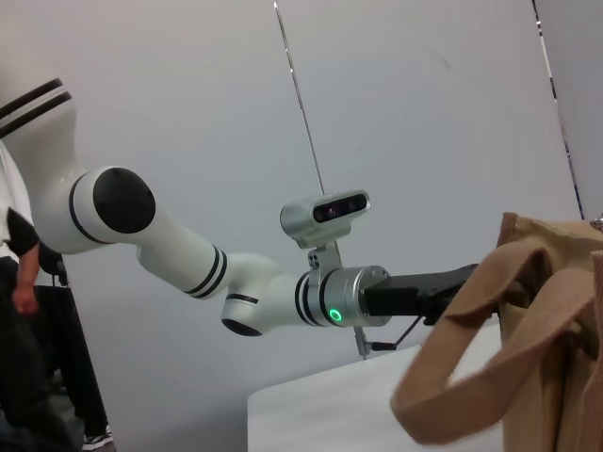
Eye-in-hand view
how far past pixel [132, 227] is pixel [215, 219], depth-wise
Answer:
35.9cm
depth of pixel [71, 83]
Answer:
84.4cm
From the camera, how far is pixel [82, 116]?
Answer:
84.8cm
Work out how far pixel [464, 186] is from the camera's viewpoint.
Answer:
94.1cm
